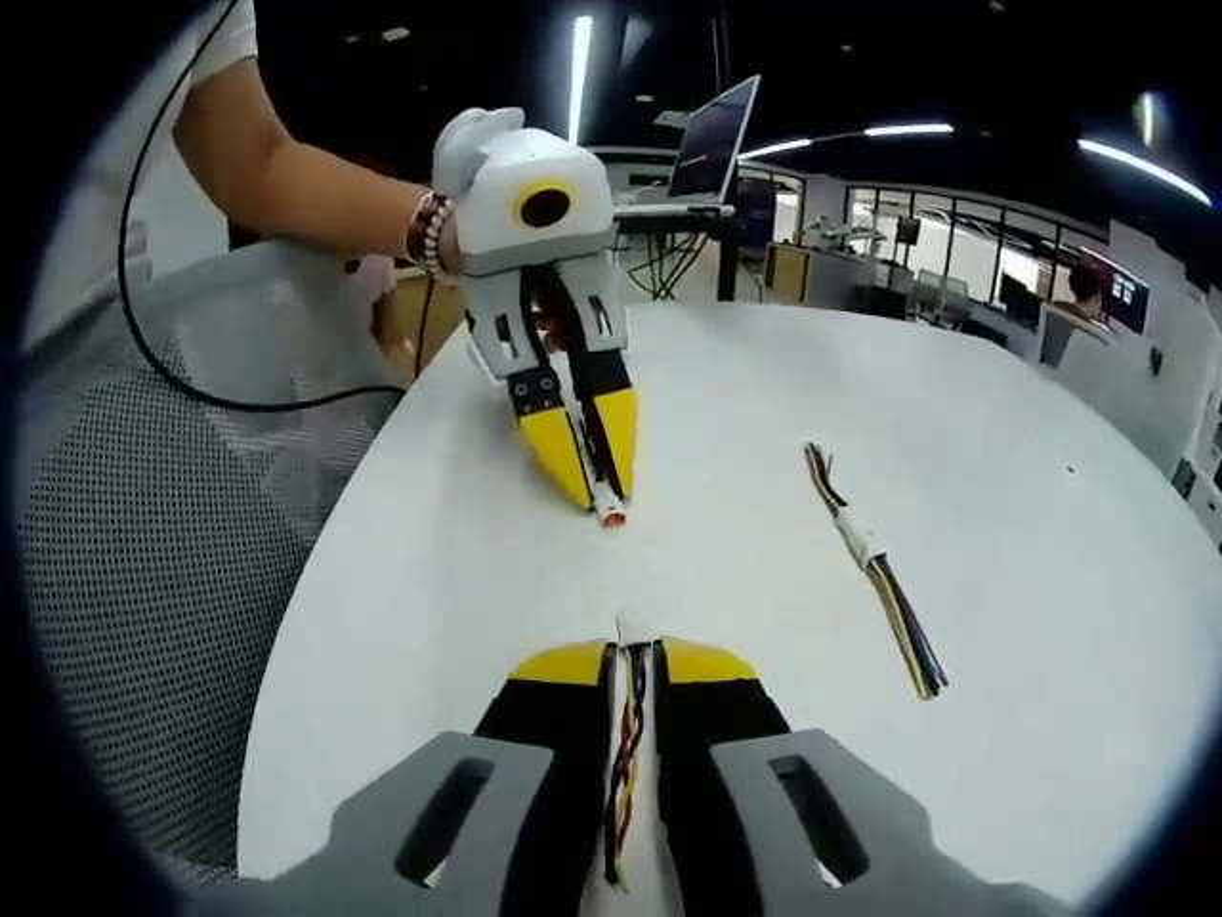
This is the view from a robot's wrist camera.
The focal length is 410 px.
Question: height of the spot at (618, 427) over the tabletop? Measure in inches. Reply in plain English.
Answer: It's 1.2 inches up.

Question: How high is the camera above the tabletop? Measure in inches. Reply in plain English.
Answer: It's 4.7 inches up.

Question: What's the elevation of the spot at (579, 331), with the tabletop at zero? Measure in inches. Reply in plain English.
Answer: Its height is 2.6 inches.

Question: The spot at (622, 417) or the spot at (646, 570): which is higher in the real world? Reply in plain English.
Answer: It's the spot at (622, 417).

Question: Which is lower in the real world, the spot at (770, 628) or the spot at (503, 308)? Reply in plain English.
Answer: It's the spot at (770, 628).

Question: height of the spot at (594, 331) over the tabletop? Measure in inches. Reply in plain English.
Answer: Its height is 2.6 inches.

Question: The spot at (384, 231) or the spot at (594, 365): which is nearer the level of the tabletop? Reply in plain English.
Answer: It's the spot at (594, 365).

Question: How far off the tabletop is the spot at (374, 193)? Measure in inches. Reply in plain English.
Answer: Its height is 6.7 inches.

